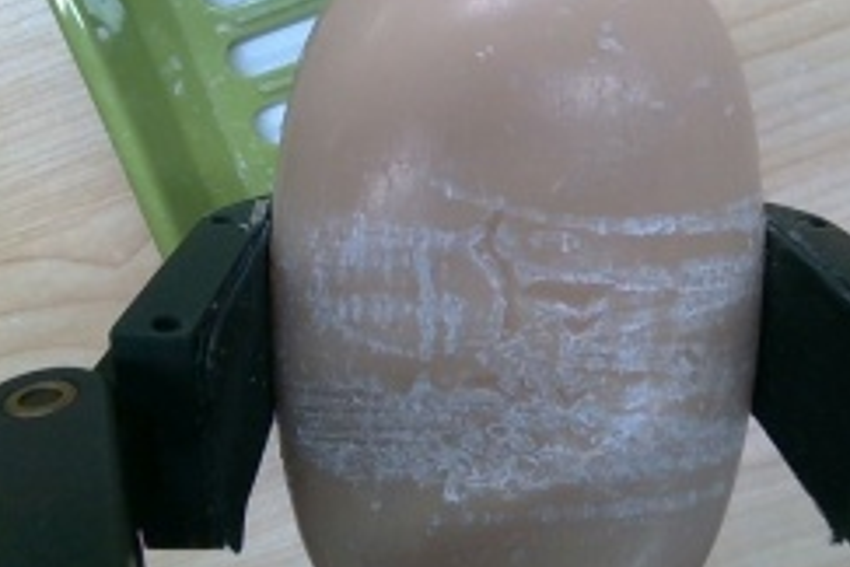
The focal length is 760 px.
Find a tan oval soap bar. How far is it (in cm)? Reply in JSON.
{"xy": [515, 243], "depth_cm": 6.9}
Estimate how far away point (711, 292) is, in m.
0.074
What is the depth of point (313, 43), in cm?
7.8
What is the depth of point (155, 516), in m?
0.070
